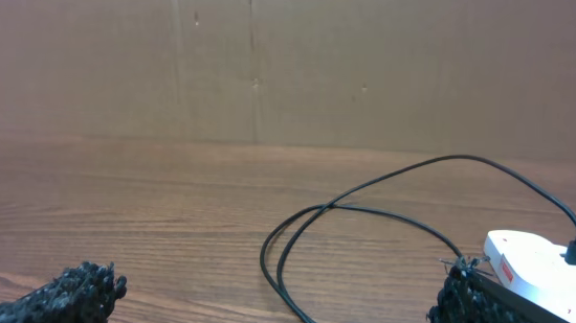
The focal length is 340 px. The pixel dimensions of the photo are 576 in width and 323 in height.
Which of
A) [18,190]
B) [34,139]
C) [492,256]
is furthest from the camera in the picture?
[34,139]

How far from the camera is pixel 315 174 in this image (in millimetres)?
540

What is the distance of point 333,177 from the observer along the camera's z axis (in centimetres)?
52.8

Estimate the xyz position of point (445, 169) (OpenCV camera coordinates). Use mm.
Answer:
(250, 13, 543)

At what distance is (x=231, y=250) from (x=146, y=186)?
210mm

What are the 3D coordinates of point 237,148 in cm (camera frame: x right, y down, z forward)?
(-9.5, -2.3, 63.1)

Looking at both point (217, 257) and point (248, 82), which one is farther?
point (248, 82)

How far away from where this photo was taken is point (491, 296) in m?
0.076

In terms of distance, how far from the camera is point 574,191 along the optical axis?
1.577 feet

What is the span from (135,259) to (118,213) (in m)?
0.106

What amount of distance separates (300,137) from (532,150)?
0.395 meters

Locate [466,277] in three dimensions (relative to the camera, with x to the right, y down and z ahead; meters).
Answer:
(0.045, 0.029, 0.086)

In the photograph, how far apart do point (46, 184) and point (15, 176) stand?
80 mm

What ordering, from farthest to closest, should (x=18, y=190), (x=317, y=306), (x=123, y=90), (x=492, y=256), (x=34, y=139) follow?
(x=34, y=139), (x=123, y=90), (x=18, y=190), (x=492, y=256), (x=317, y=306)

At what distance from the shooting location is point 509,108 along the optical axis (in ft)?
1.824

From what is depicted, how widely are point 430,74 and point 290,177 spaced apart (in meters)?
0.283

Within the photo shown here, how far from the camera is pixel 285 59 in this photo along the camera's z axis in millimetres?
583

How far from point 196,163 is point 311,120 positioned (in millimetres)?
218

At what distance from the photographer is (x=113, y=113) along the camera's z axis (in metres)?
0.679

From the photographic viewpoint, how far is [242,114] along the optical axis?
2.086 ft

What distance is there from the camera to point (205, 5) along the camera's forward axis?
22.32 inches

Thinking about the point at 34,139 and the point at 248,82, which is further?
the point at 34,139

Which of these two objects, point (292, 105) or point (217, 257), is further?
point (292, 105)
